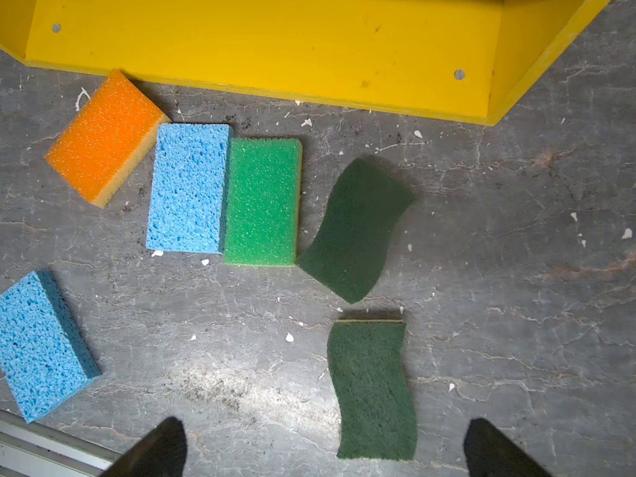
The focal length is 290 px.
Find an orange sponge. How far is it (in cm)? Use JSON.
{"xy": [103, 136], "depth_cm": 29.8}
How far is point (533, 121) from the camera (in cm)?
28.1
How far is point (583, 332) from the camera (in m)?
0.266
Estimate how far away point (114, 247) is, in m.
0.310
